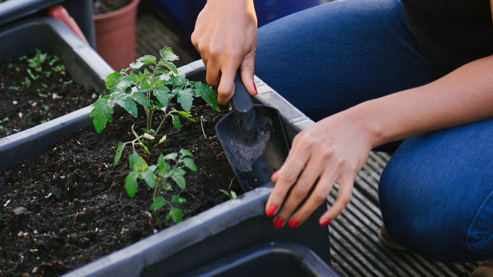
How far away does the garden trowel sit from the point where this was shot? I need it in cm.
Answer: 106.8 cm
Depth of pixel (377,67) from the viewer? I need it in cm.
Answer: 127.4 cm
What is the true 3D distance from the garden trowel near (252,138) to pixel (220,181)? I need it in cm.
Answer: 8.1 cm
Estimate how far from the lens pixel (117,188) is. I need it in cm.
Answer: 104.6 cm
Camera-to-pixel (250,200) range? I need it in cm.
Answer: 91.6 cm
what depth is pixel (220,181) at
I need it in cm.
Answer: 104.4 cm
